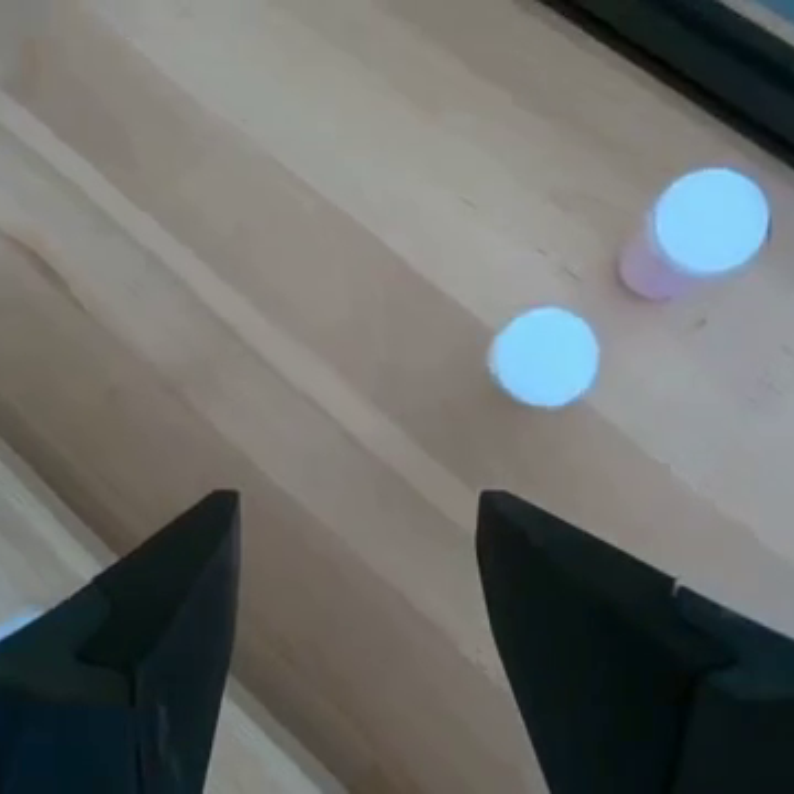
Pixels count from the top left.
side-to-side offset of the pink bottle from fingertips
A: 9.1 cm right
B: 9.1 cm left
A
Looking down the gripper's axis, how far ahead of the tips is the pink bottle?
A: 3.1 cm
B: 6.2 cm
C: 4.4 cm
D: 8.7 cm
D
